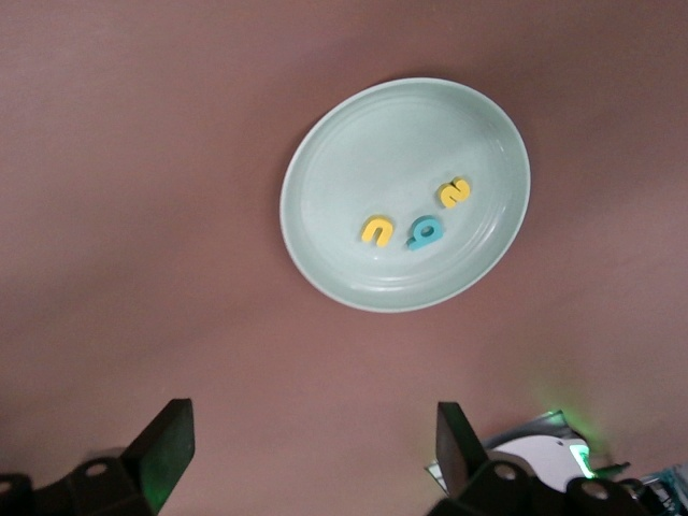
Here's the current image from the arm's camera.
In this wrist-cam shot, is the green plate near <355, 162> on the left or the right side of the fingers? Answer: right
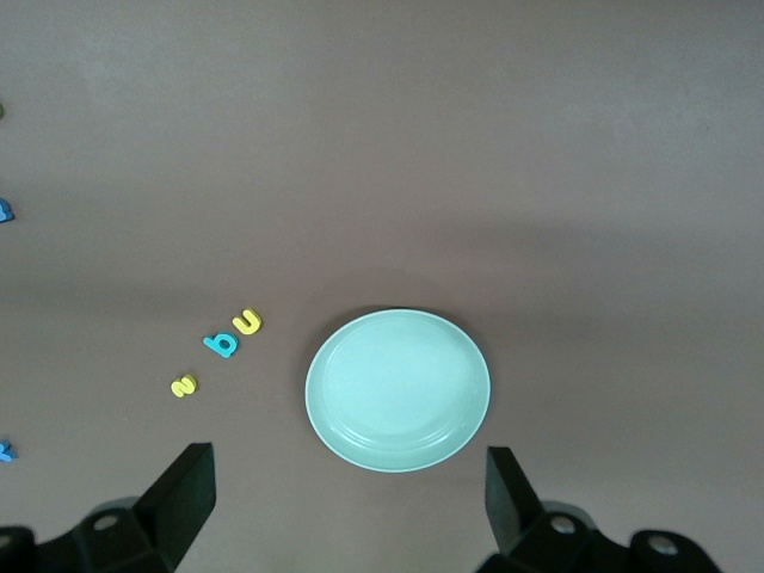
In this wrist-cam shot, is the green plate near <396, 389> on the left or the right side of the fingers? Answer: right
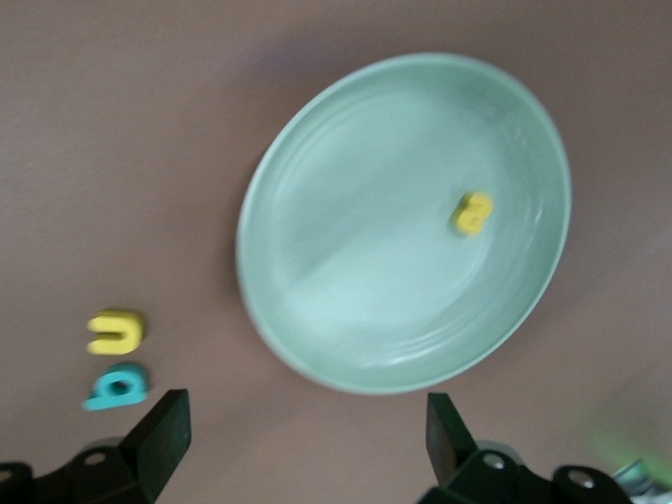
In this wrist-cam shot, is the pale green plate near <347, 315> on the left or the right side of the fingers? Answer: right
